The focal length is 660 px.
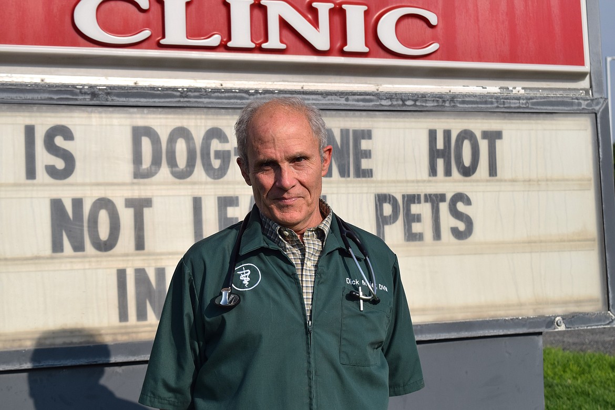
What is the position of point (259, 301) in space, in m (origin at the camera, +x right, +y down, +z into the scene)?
(-0.15, 0.30, 2.01)

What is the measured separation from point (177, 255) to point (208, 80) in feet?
3.03

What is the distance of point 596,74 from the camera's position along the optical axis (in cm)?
393

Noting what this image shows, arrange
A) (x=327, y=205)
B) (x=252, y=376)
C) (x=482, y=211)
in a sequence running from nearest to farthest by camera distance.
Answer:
(x=252, y=376), (x=327, y=205), (x=482, y=211)

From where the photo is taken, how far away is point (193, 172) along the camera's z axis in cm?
337

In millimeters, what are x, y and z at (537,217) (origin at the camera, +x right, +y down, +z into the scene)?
(1344, 75, 3836)

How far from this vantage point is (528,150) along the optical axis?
3836 mm

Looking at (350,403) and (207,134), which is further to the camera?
(207,134)

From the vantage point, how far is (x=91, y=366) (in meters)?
3.27

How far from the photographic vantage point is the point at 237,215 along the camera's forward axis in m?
3.41

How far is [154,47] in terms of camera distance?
3.34 metres

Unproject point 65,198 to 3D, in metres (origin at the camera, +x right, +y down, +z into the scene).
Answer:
(-1.19, -0.03, 3.22)

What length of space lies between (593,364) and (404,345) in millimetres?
5080

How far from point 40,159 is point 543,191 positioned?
2.77 metres

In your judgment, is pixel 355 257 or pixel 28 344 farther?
pixel 28 344

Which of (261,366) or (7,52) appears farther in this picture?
(7,52)

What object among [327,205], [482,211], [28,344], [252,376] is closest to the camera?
[252,376]

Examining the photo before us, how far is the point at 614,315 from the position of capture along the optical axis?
3.90 metres

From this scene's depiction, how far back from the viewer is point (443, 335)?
3.61m

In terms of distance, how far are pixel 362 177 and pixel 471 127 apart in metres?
0.72

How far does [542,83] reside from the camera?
12.7ft

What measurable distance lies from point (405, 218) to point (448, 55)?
3.15 feet

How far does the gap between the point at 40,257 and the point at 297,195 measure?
1.67 metres
